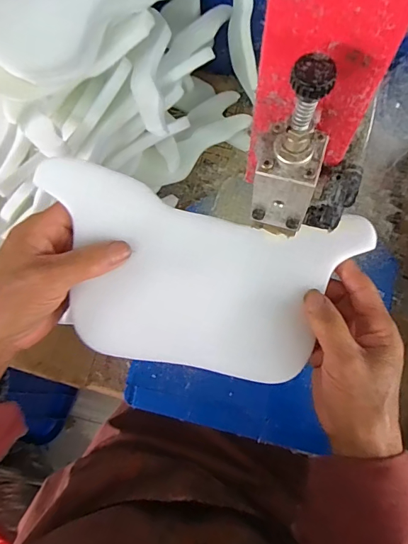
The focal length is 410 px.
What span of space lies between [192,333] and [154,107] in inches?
8.93

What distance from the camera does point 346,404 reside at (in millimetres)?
293

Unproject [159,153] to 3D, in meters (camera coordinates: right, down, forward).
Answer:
(-0.056, -0.150, 0.518)

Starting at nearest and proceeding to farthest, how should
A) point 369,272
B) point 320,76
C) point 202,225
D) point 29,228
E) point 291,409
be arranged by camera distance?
point 320,76
point 29,228
point 202,225
point 291,409
point 369,272

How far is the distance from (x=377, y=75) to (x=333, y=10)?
38mm

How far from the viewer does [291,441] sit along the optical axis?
462 mm

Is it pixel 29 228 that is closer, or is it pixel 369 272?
pixel 29 228

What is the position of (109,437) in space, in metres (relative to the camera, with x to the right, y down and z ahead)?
(-0.133, 0.233, 0.578)

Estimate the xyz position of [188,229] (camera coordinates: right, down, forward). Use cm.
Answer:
(-1.2, -3.3, 31.9)

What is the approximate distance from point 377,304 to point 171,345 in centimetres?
16.3

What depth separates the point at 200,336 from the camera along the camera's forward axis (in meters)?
0.323

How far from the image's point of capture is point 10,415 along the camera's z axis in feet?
1.066

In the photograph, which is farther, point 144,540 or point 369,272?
point 369,272

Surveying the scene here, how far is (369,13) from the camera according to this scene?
0.532 ft

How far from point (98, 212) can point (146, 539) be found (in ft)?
1.062

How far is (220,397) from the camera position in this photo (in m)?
0.492

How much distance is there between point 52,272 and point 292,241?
0.185 metres

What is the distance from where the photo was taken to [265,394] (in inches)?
19.08

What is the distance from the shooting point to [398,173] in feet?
1.858

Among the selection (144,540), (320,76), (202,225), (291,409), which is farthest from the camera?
(291,409)

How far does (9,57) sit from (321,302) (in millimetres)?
321

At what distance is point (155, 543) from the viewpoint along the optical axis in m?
0.400

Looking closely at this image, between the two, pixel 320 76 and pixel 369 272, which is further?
pixel 369 272
